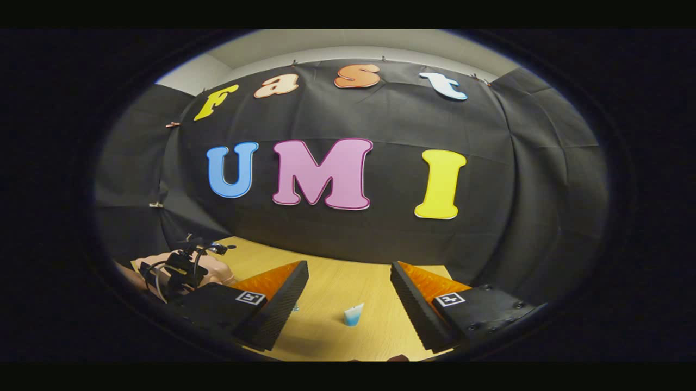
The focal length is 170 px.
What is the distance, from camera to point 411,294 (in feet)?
0.286

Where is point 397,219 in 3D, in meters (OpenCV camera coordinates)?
(0.177, 0.045, 0.572)

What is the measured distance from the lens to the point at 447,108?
437 millimetres

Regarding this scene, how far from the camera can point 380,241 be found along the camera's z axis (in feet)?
1.986

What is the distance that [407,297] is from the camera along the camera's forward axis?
93 millimetres

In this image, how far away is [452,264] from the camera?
58.2 cm

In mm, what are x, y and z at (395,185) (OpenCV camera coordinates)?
(161, -90, 544)

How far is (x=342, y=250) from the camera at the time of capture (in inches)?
25.30

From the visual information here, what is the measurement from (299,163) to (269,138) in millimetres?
200

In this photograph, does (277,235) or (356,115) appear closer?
(356,115)

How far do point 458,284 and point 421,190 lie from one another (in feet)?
1.647

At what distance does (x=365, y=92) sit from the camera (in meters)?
0.479

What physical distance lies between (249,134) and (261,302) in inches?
30.62

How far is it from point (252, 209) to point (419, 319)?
763 millimetres

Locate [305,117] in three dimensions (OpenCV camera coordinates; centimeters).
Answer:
(-16.8, -40.3, 52.8)

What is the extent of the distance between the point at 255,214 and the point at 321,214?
32.8 cm

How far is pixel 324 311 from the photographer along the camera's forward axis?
1.182 ft

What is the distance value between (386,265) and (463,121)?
2.563ft

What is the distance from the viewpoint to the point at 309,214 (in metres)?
0.618

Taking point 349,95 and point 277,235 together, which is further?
point 277,235
